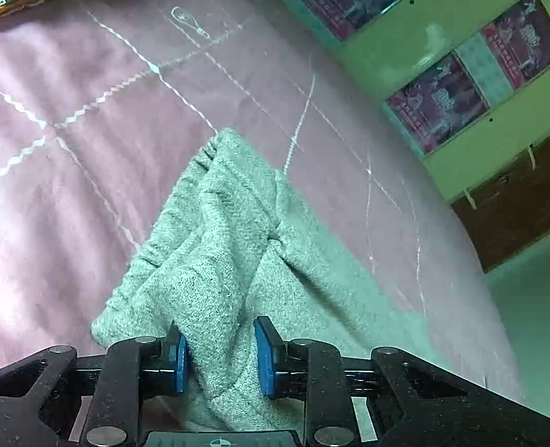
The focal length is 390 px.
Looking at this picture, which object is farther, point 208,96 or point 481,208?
point 481,208

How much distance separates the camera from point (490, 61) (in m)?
1.713

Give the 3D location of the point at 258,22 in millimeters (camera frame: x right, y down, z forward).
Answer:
(-20, -364, 638)

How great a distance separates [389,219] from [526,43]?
6.080 ft

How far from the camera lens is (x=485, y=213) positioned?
276.6 centimetres

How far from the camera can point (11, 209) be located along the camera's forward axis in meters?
0.125

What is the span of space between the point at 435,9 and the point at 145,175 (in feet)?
6.434

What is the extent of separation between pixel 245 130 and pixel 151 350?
0.278 m

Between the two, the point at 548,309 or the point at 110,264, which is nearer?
the point at 110,264

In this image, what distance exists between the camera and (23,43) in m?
0.180

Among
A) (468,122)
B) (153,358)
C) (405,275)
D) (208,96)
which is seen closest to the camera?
(153,358)

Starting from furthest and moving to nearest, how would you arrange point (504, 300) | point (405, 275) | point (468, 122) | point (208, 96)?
point (504, 300), point (468, 122), point (405, 275), point (208, 96)

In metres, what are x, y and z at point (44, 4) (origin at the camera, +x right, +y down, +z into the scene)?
(-0.160, -0.163, 0.212)

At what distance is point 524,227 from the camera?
2793mm

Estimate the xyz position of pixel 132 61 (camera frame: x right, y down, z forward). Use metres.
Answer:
(-0.105, -0.125, 0.264)

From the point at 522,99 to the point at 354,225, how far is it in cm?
202.0

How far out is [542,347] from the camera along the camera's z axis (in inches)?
91.94

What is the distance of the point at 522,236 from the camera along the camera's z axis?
285.5 centimetres

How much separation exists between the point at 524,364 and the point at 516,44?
219.7cm

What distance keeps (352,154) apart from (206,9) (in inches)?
12.11

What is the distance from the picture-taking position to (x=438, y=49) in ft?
5.681

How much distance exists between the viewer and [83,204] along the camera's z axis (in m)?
0.156

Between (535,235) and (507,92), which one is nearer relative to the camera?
(507,92)
